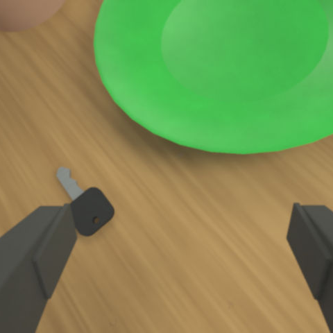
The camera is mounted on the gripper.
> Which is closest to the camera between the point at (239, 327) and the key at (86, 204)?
The point at (239, 327).
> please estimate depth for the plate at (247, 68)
0.181 meters.
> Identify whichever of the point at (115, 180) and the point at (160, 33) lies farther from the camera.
The point at (160, 33).
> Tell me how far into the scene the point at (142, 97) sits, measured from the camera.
0.174 meters.
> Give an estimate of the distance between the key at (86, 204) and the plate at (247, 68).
0.127 meters.
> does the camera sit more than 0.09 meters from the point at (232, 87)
Yes.
